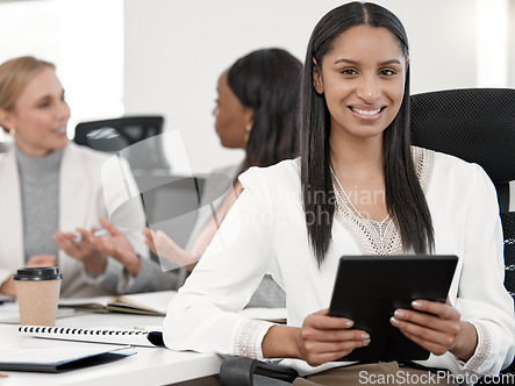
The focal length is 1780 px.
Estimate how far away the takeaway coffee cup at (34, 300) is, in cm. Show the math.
Opposite edges: (38, 267), (38, 326)
Real size ≈ 10.9 cm
Size in pixels = 326 - 267 = 59 px
Depth = focal length · real size / size in pixels = 1780 · 10.9 / 59 = 328.8 cm
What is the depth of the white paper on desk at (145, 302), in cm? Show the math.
Opposite edges: (107, 305), (170, 302)
Real size ≈ 12.7 cm
Size in pixels = √((170 - 107)² + (305 - 302)²) = 63 px
Depth = focal length · real size / size in pixels = 1780 · 12.7 / 63 = 358.8 cm
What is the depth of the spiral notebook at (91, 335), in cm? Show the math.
Opposite edges: (18, 330), (162, 339)
Real size ≈ 25.5 cm
Size in pixels = √((162 - 18)² + (339 - 330)²) = 144 px
Depth = focal length · real size / size in pixels = 1780 · 25.5 / 144 = 315.2 cm
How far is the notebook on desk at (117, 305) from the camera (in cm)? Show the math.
Opposite edges: (59, 303), (168, 303)
Real size ≈ 21.6 cm
Size in pixels = 168 - 59 = 109 px
Depth = focal length · real size / size in pixels = 1780 · 21.6 / 109 = 352.7 cm
